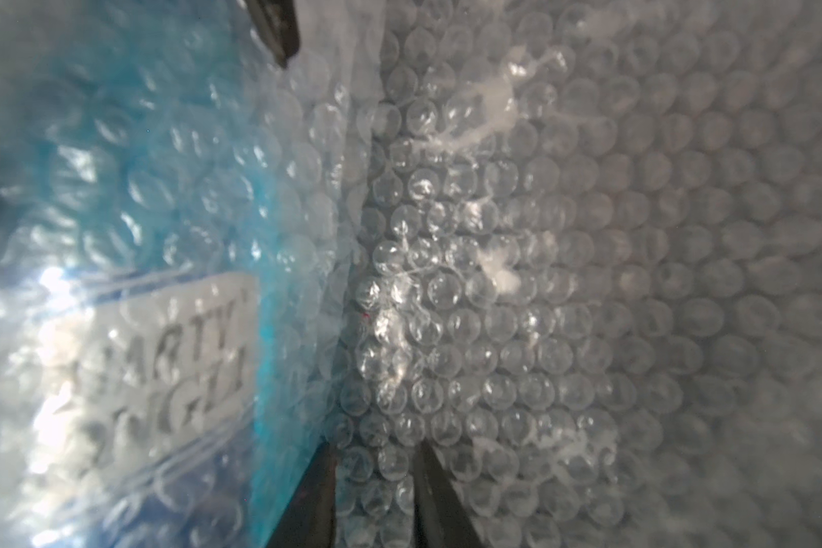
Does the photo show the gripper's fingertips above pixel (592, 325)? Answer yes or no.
No.
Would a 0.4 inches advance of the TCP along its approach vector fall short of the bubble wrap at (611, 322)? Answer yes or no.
Yes.
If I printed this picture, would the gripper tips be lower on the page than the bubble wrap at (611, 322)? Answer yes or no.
Yes.
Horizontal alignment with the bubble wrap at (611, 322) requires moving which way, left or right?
The bubble wrap at (611, 322)? right.
